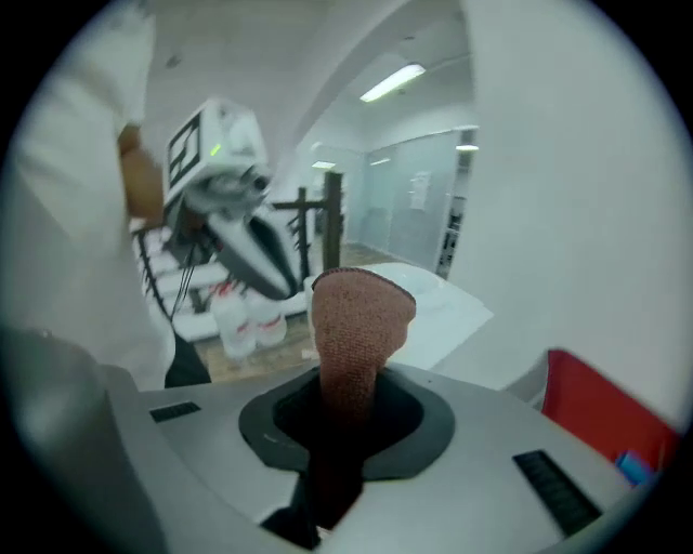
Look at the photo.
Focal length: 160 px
The segment joining the dispenser at (443, 308) and the cloth at (357, 325) has a length of 0.23 m.
Relative to the camera, pixel (447, 316) sits at a depth of 0.23 m.
Straight-line distance, pixel (379, 140) to pixel (348, 239): 2.62 m.
In this image, the depth of the dispenser at (443, 308) is roughly 0.24 m.
